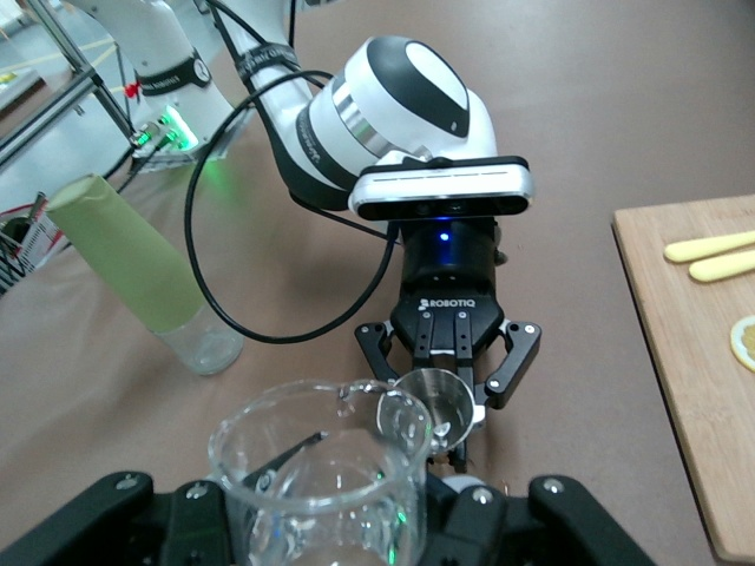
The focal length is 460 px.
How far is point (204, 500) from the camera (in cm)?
10.4
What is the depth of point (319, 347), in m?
0.493
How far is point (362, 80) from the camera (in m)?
0.313
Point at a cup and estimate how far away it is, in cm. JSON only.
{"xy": [319, 462], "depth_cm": 13.7}
